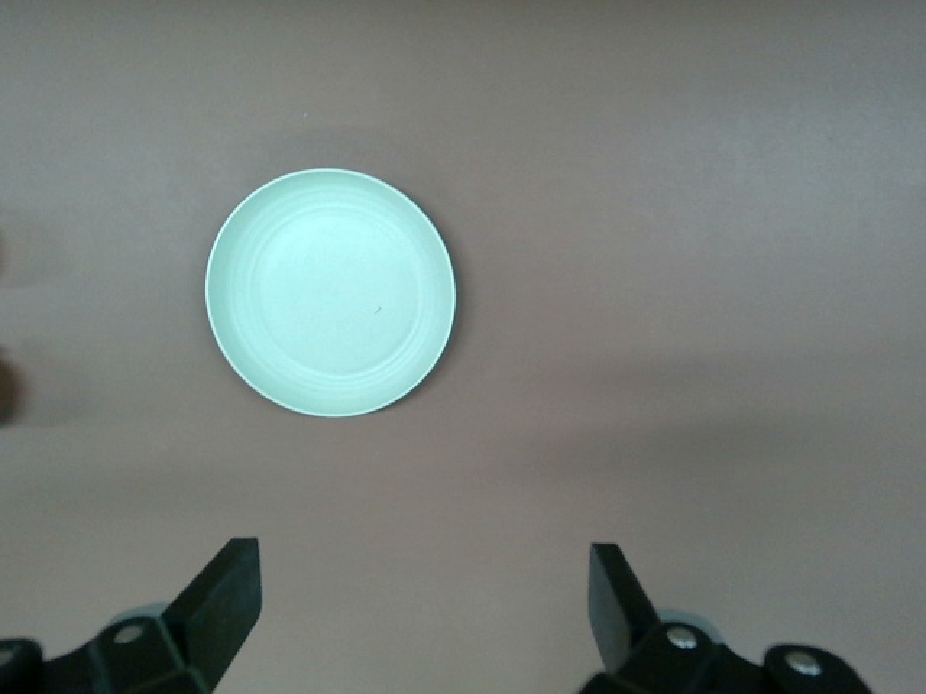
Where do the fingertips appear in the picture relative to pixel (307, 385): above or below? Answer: below
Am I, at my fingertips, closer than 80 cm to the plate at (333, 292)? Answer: yes
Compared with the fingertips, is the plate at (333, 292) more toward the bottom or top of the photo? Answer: top
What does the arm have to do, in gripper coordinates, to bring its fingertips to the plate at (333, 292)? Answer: 11.1 cm left, 7.0 cm up and 37.7 cm forward
